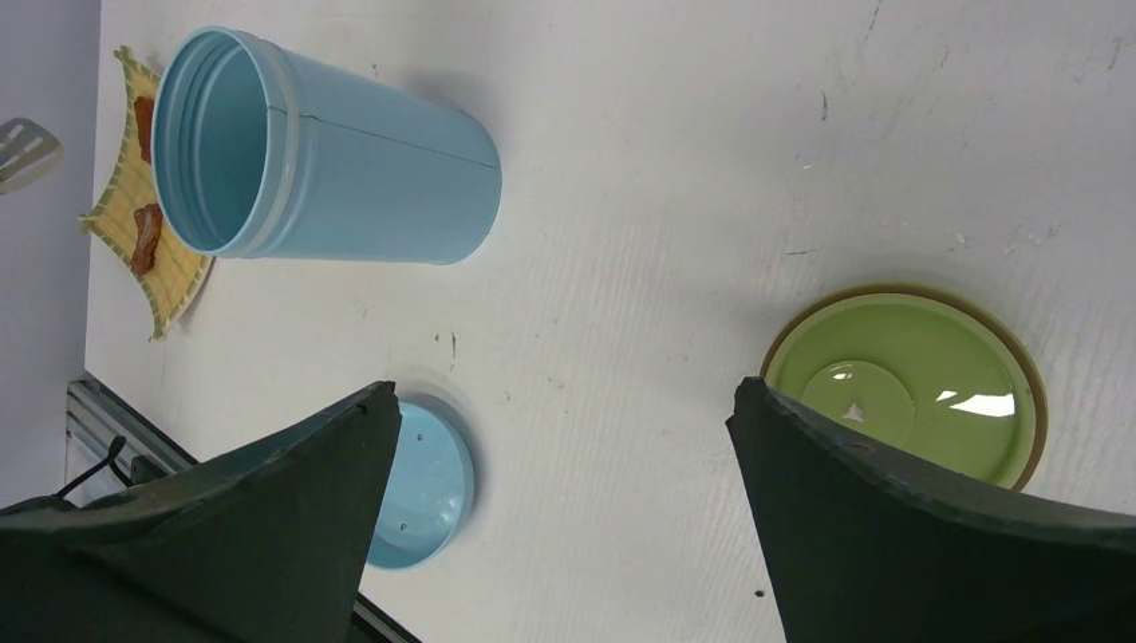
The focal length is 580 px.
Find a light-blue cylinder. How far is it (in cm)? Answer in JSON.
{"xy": [318, 166], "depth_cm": 25.8}
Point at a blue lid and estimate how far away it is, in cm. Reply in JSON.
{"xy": [428, 498], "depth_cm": 40.7}
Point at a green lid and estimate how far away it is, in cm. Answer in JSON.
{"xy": [892, 355], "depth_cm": 25.1}
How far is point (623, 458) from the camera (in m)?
0.34
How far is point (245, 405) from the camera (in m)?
0.55
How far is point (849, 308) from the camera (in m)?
0.26
